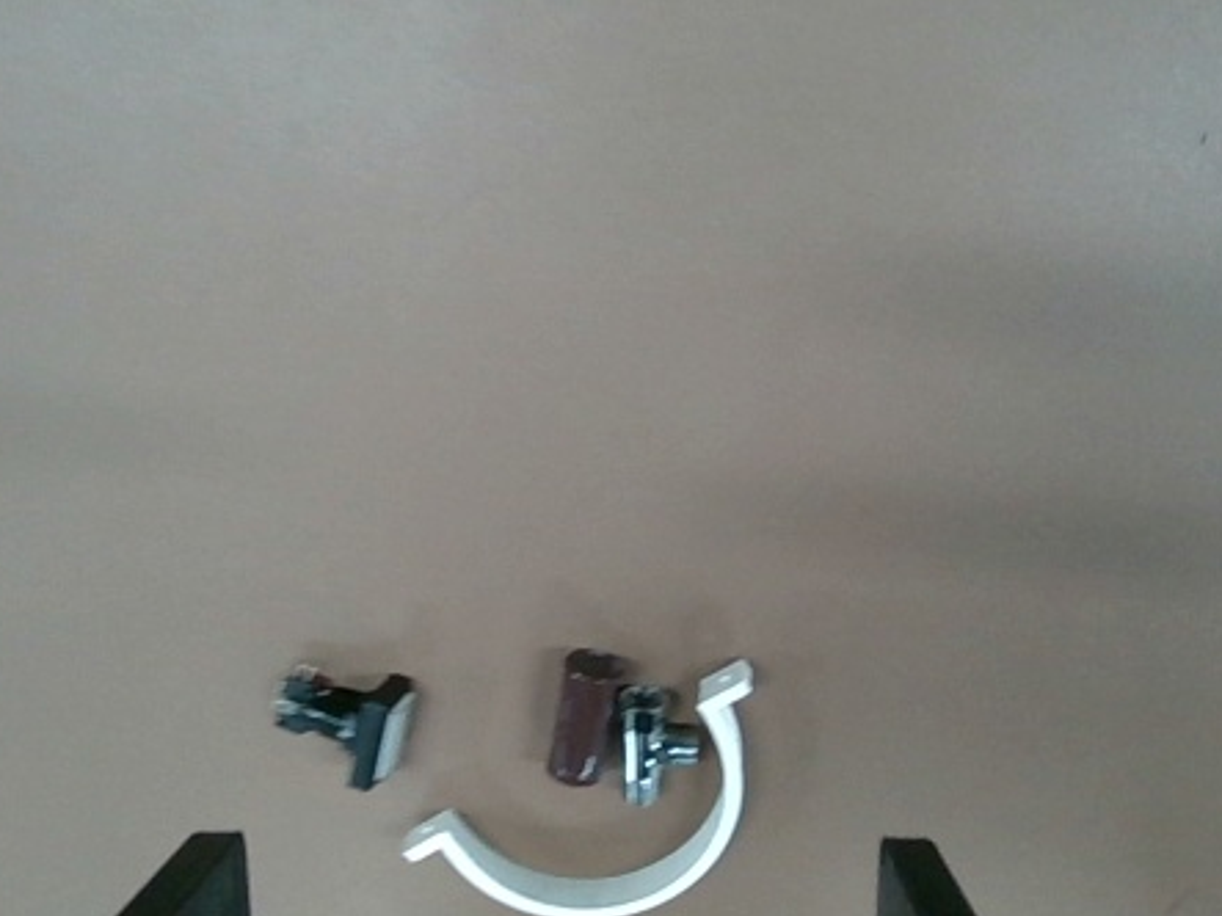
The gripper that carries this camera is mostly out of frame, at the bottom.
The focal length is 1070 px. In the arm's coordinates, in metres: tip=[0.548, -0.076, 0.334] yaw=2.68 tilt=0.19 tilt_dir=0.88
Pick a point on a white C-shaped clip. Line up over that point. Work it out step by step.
White C-shaped clip: pixel (616, 898)
Going straight down, the gripper lands at: (636, 431)
Error right in the image: about -0.015 m
Error up in the image: about -0.245 m
Image right, in the arm's axes = (cos(yaw), sin(yaw)) = (cos(2.68), sin(2.68)) = (-0.895, 0.445)
Image up, in the arm's axes = (-sin(yaw), cos(yaw)) = (-0.445, -0.895)
Move = error right * image right + error up * image up = -0.015 * (-0.895, 0.445) + (-0.245) * (-0.445, -0.895) = (0.122, 0.213) m
New position = tip + move = (0.548, -0.076) + (0.122, 0.213) = (0.670, 0.137) m
Distance to move = sqrt(0.122^2 + 0.213^2) = 0.245 m
Lined up before moving (within 0.02 m)? 0.245 >= 0.02, so no
